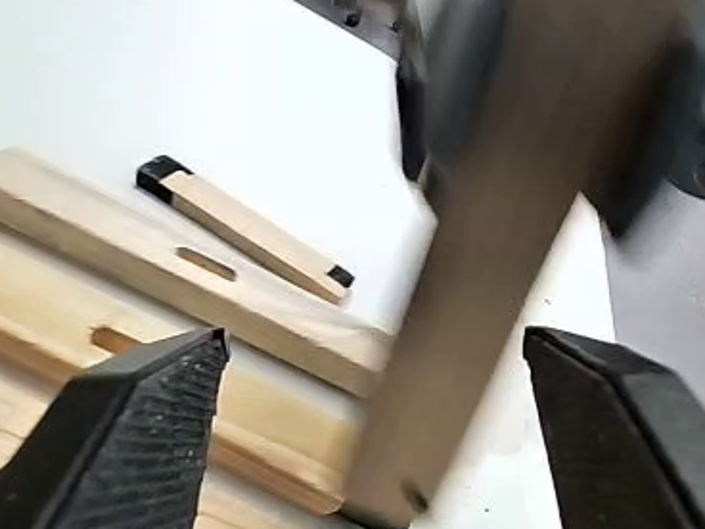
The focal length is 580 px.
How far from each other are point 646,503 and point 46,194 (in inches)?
10.38

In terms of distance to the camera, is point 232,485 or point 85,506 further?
point 232,485

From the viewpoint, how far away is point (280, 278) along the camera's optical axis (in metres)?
0.289

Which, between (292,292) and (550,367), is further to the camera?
(292,292)

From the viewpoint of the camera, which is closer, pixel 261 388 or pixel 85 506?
pixel 85 506

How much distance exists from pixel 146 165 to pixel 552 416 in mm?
280

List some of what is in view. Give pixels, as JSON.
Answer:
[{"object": "held leg", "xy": [514, 190]}]

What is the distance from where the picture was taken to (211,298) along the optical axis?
258 mm

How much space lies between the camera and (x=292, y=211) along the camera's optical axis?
0.369 meters

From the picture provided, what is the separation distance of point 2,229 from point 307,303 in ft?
0.451

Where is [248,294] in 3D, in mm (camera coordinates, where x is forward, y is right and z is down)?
(267, -48, 14)

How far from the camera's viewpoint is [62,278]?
23.1cm

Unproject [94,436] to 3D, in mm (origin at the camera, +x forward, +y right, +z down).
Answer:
(61, -28, 18)

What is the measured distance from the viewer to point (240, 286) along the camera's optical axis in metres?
0.268

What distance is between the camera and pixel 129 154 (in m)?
0.341

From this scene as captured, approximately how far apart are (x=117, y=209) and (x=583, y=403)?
244 millimetres

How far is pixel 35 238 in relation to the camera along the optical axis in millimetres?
255

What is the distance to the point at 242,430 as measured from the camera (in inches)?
8.45
